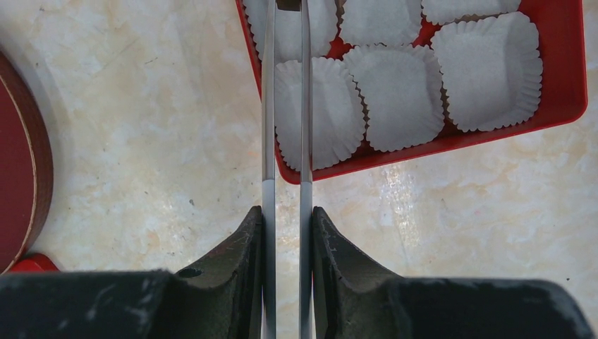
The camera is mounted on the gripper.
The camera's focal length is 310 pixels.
<question>To centre the white paper cup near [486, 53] by extending the frame, which side should I extend, right or left?</question>
<answer>right</answer>
<question>Scanning sideways across the image, starting from which edge, left or right, would the white paper cup turn up later?</question>
<answer>left</answer>
